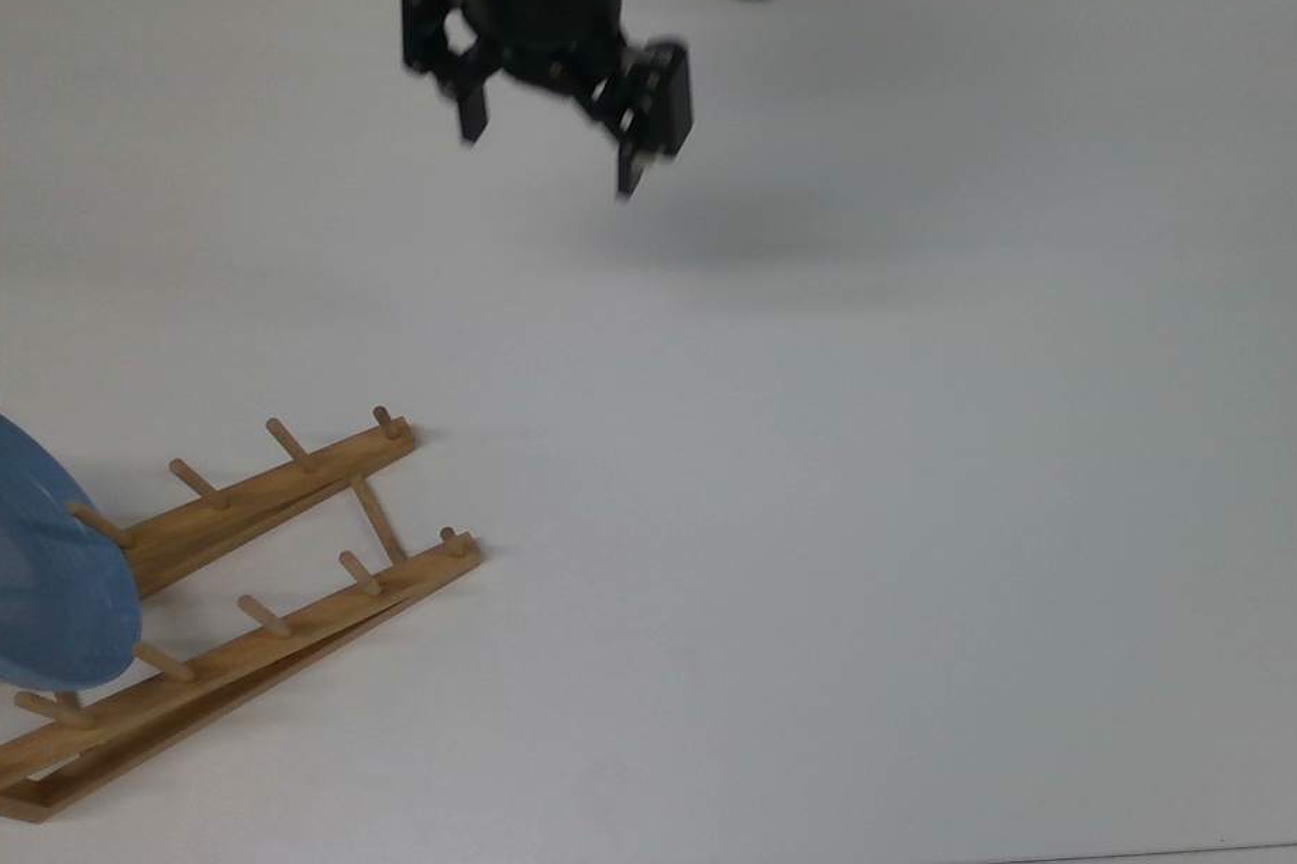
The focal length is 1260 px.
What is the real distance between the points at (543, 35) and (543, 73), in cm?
5.5
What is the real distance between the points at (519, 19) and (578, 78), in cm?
5.5
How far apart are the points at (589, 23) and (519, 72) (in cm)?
7.0
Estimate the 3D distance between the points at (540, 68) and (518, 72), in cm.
1.5
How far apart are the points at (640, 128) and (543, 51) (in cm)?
6.3
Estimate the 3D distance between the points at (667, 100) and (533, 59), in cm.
7.2
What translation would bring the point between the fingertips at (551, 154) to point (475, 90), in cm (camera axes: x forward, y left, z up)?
-1.9, 3.8, 3.1
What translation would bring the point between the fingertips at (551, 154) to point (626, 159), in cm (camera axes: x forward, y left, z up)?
-3.4, -4.5, -0.8
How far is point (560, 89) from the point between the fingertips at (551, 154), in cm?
6.8
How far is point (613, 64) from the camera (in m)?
0.61
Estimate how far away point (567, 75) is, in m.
0.62
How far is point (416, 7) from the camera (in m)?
0.63
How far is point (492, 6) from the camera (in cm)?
57.2
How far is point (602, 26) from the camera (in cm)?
59.4
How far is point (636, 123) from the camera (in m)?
0.65
